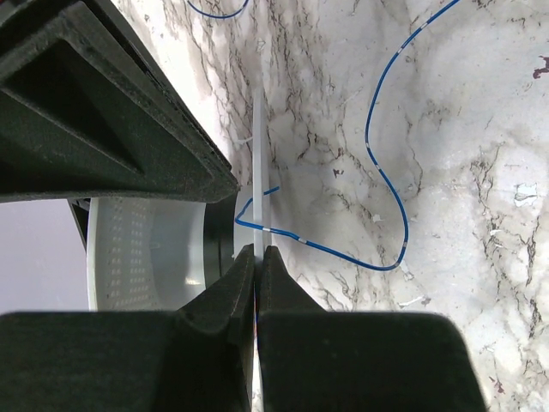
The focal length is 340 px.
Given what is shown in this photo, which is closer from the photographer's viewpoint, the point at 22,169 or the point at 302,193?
the point at 22,169

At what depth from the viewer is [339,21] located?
217mm

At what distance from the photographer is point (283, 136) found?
282 mm

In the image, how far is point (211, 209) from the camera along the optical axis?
0.619 feet

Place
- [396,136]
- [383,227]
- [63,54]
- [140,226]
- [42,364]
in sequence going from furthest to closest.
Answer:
[383,227] → [396,136] → [140,226] → [63,54] → [42,364]

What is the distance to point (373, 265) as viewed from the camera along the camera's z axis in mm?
276

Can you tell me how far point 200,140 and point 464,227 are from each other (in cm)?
18.5

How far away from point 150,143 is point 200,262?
9.1cm

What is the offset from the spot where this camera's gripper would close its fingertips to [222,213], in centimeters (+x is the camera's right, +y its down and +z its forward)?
(-2.4, -1.7, 3.9)

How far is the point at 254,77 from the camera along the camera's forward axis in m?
0.28

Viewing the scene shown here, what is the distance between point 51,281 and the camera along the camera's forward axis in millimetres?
617

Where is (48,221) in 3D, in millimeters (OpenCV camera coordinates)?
(-410, 21, 595)

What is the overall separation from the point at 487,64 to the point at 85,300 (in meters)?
0.75

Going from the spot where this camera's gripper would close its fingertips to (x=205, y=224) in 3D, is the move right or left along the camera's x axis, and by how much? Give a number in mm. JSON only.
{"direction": "left", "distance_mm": 33}

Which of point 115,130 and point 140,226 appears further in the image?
point 140,226

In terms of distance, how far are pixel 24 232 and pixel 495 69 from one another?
0.68 m

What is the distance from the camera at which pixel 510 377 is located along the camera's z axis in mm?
241

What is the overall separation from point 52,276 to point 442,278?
66.0cm

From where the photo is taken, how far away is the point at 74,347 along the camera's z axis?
3.1 cm

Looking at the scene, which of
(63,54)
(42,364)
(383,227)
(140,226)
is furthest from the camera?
(383,227)

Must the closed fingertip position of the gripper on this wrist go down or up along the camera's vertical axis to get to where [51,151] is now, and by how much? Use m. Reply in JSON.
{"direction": "up", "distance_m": 0.037}

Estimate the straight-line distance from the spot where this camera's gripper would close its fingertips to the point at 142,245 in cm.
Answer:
6.2

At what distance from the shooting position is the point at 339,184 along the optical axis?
0.27 metres

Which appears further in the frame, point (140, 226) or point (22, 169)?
point (140, 226)

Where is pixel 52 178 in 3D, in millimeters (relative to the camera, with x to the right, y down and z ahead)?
(-72, -10, 107)

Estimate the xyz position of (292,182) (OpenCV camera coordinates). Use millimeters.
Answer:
(14, -24, 295)
